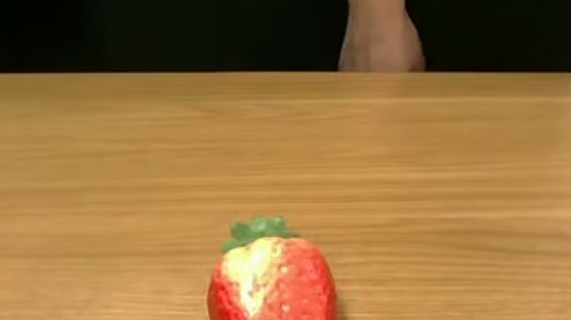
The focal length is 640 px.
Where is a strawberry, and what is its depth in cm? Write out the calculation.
Location: (272, 289)
Edge pixels: (209, 310), (336, 303)
Size in pixels = sqrt((336 - 209)**2 + (310 - 303)**2) = 127 px
Real size ~ 5.7 cm
Distance = focal length * real size / size in pixels = 640 * 5.7 / 127 = 28.7 cm
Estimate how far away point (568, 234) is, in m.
0.383
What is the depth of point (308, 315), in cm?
27.7
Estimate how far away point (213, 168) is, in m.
0.458
